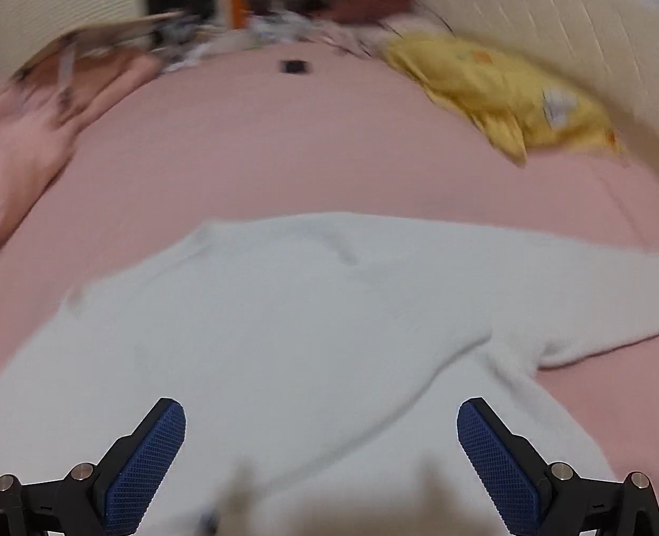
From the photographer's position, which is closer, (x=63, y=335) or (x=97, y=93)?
(x=63, y=335)

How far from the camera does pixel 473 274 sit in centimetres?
26.0

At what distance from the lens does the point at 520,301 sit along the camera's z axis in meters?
0.24

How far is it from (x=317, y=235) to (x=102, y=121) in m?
0.80

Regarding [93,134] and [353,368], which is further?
[93,134]

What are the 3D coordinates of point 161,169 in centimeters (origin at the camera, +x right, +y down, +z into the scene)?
(-24.0, -14.9, 41.7)

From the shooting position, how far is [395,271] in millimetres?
262

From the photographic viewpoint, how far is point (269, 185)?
0.37m

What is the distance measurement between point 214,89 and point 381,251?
672 millimetres

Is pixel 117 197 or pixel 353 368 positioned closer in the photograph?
pixel 353 368

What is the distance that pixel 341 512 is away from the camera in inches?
5.73

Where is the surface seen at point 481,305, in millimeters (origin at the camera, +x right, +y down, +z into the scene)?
(120, 27, 238)

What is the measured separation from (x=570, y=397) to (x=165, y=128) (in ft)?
2.32

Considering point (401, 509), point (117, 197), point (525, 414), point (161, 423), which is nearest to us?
point (161, 423)

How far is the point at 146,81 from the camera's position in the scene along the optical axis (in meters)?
0.88

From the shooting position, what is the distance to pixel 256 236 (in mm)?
289

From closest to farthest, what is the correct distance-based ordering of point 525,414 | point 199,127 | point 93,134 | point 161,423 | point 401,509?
point 161,423, point 401,509, point 525,414, point 199,127, point 93,134

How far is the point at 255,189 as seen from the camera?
0.36 m

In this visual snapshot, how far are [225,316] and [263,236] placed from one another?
0.09 m

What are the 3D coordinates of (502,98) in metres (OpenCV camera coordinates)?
(0.290, -0.296, 0.445)

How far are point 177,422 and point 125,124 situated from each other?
0.77 m

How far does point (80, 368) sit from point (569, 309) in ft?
1.38

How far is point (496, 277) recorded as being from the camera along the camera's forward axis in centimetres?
25.8
